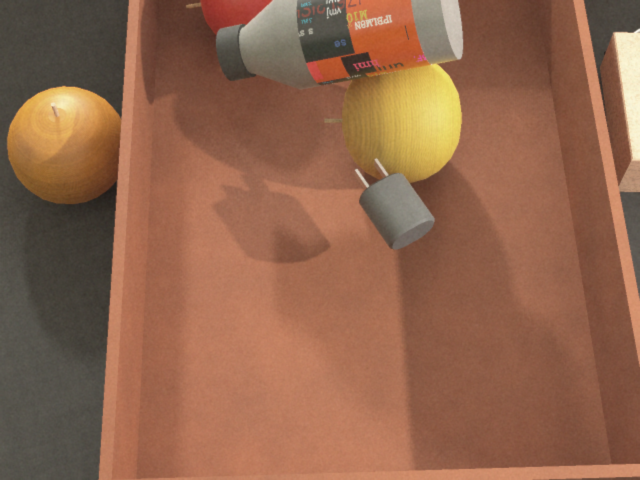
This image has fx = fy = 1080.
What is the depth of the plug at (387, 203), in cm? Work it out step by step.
Actual size ≈ 2.8 cm
Edges: (369, 216), (411, 187)
Size in pixels = √((411 - 369)² + (216 - 187)²) = 51 px
Depth = focal length · actual size / size in pixels = 1080 · 2.8 / 51 = 59.3 cm
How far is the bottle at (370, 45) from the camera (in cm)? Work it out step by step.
Actual size ≈ 13.5 cm
Edges: (216, 45), (462, 45)
Size in pixels = 462 - 216 = 246 px
Depth = focal length · actual size / size in pixels = 1080 · 13.5 / 246 = 59.3 cm
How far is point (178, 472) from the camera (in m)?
0.56
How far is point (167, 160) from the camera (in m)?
0.65
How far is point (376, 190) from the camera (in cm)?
58.3
